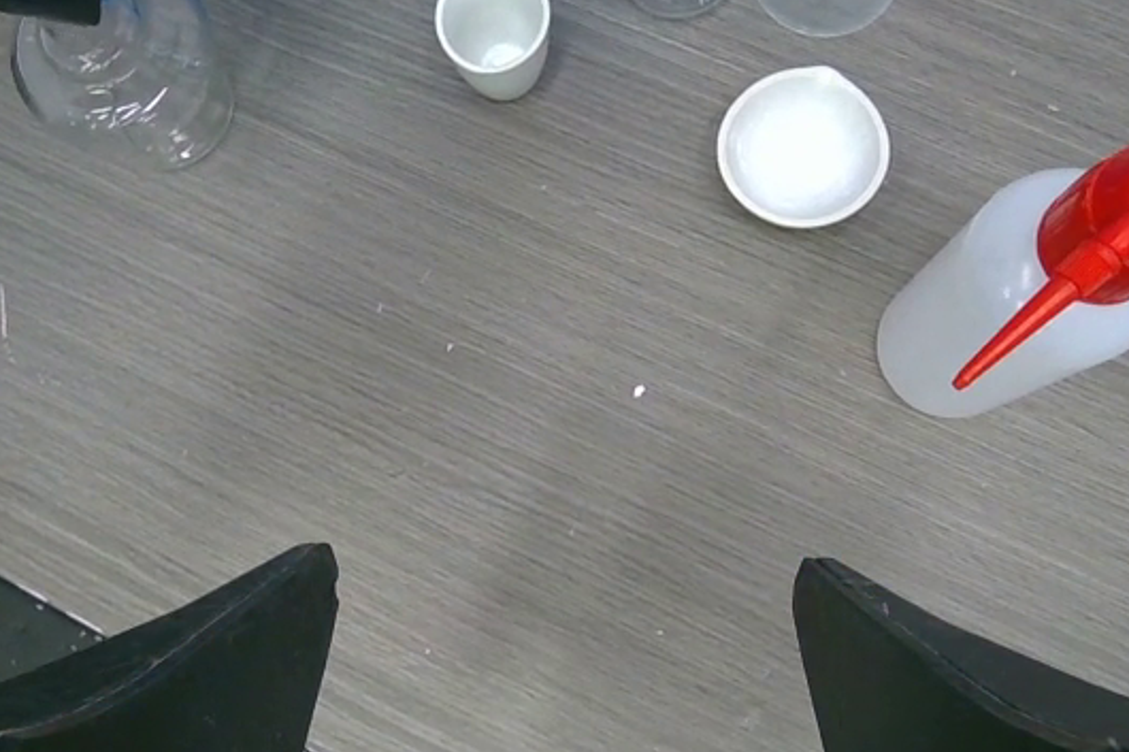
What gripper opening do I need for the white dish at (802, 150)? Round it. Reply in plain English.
My estimate is 7 centimeters.
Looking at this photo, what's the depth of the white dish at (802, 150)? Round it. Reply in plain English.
Close to 33 centimeters.
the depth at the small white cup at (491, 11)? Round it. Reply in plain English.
Looks like 33 centimeters.
